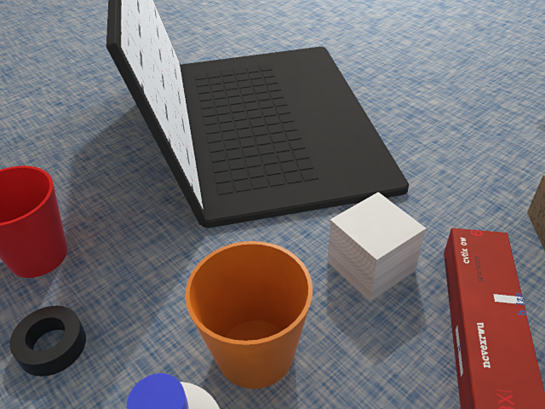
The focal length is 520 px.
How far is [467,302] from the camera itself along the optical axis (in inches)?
16.53

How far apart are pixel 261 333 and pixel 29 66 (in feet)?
1.99

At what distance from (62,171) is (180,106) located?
0.16 meters

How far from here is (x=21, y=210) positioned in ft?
1.69

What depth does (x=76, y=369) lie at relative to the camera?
0.43m

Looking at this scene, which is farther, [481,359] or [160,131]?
[160,131]

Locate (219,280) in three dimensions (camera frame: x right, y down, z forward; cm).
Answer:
(-4.2, 6.1, 41.3)

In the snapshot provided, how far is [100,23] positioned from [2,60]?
0.18m

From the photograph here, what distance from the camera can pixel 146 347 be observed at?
44.1cm

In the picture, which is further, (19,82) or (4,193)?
(19,82)

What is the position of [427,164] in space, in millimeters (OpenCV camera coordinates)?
(180, -46, 604)

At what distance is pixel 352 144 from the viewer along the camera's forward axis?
61.7cm

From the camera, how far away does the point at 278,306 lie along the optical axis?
0.43 meters

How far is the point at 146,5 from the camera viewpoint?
0.61 metres

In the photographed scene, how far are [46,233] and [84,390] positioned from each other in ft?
0.48

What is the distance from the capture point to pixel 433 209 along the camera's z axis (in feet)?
1.81

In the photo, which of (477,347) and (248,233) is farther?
(248,233)
